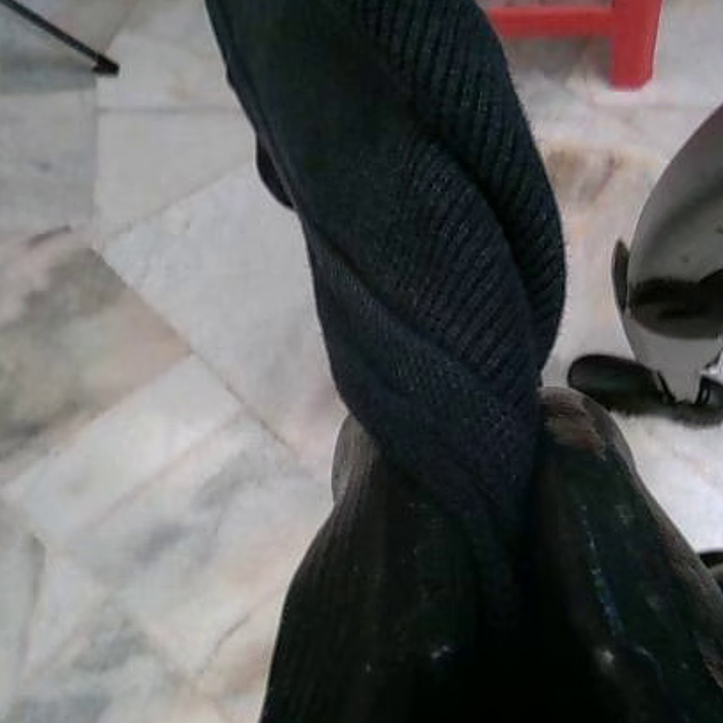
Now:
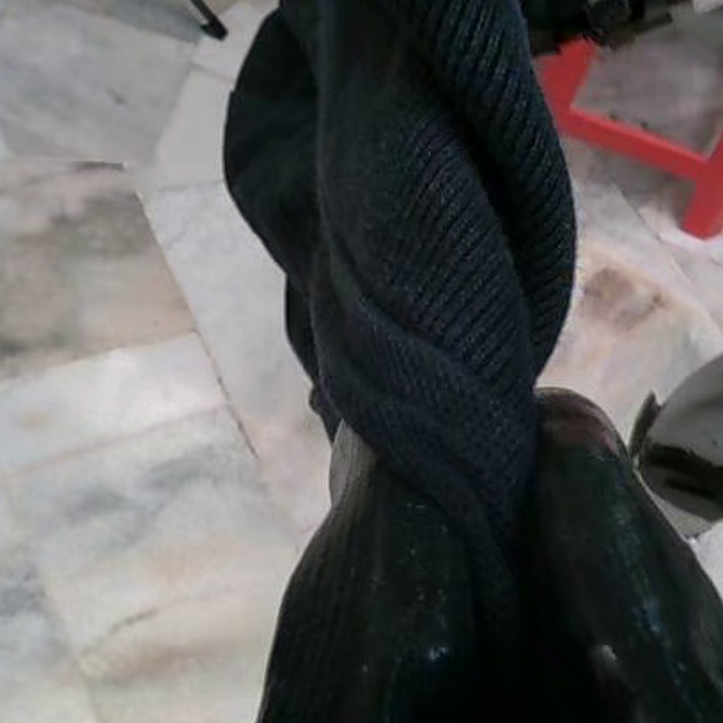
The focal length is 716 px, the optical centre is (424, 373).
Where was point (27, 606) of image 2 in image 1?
[133, 651]
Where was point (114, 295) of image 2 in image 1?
[106, 347]
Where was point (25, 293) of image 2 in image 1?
[27, 375]
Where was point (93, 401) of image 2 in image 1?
[123, 450]
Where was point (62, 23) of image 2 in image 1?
out of view
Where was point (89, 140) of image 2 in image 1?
[31, 215]
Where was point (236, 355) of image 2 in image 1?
[237, 360]
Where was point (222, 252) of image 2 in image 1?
[189, 271]
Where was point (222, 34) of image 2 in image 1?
[114, 69]
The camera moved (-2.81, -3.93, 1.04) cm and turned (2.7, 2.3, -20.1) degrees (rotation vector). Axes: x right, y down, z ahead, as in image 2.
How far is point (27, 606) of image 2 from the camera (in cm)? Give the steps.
Match in image 1: (133, 651)
Lens distortion: small
Without the rotation = (133, 651) rotated by (-2.7, -2.3, 20.1) degrees = (7, 568)
Shift in y = 568 - 606 = -38 px
Pixels from centre = 568 - 373 = 195 px
Depth = (focal length * move down - pixels from centre * move ahead) / shift = (716 * (-3.93) - 195 * 1.04) / (-38) = (-2813.88 - 202.8) / (-38) = -3016.68 / (-38) = 79.4 cm
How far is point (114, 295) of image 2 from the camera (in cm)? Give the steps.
Match in image 1: (106, 347)
Lens distortion: small
Without the rotation = (106, 347) rotated by (-2.7, -2.3, 20.1) degrees = (96, 266)
Shift in y = 266 - 295 = -29 px
Pixels from centre = 266 - 373 = -107 px
Depth = (focal length * move down - pixels from centre * move ahead) / shift = (716 * (-3.93) - (-107) * 1.04) / (-29) = (-2813.88 - (-111.28)) / (-29) = -2702.6 / (-29) = 93.2 cm
